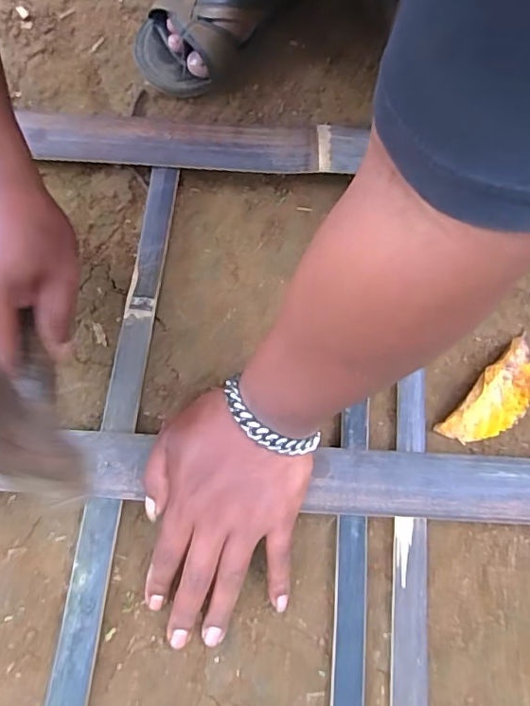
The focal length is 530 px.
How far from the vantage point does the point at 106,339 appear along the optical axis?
1.457 ft

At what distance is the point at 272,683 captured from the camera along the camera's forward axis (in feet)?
1.23

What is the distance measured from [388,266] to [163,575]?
0.931 ft

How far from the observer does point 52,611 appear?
391 millimetres

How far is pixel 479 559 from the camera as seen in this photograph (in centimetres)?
40.4

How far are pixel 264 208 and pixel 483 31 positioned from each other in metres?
0.37

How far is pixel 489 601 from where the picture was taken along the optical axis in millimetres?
394

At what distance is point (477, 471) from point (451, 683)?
14.4 cm

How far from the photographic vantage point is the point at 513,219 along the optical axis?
0.17 meters

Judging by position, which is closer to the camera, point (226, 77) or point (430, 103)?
point (430, 103)

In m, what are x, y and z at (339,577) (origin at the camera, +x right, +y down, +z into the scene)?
(0.054, 0.159, 0.390)

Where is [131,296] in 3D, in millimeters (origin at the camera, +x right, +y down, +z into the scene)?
(-111, -50, 446)

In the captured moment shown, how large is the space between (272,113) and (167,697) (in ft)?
1.65

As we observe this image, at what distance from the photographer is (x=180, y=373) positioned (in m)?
0.44

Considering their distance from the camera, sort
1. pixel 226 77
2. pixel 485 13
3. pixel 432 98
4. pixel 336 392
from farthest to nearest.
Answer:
pixel 226 77 → pixel 336 392 → pixel 432 98 → pixel 485 13

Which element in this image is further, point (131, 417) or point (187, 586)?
point (131, 417)

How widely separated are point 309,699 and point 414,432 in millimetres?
199

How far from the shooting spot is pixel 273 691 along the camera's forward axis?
1.225 feet

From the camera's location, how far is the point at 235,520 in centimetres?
36.7

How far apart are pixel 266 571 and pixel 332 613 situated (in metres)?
0.06

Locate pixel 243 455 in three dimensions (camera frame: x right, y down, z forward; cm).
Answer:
(-1.4, 6.7, 36.6)

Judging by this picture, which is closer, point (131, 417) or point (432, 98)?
point (432, 98)

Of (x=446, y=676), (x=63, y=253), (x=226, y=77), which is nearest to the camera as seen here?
(x=63, y=253)
